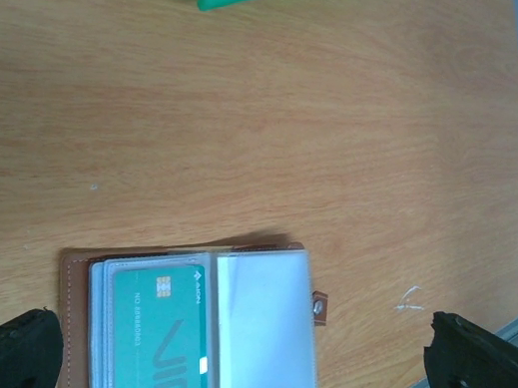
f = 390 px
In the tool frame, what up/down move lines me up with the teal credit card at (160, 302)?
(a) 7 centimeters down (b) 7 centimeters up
(a)
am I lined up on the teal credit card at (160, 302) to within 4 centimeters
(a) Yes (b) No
(b)
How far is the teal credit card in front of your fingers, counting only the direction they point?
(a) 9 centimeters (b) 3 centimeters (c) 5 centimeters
(a)
